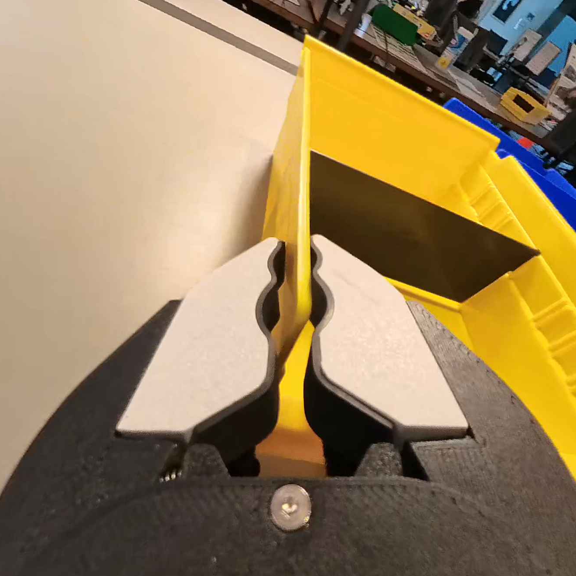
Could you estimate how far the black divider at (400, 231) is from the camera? 246 millimetres
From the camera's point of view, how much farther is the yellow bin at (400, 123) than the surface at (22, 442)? 181 millimetres
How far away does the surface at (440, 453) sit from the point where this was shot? 62 millimetres
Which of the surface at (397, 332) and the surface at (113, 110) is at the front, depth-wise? The surface at (397, 332)
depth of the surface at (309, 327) 228 millimetres
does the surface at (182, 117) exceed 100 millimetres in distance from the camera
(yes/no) Yes
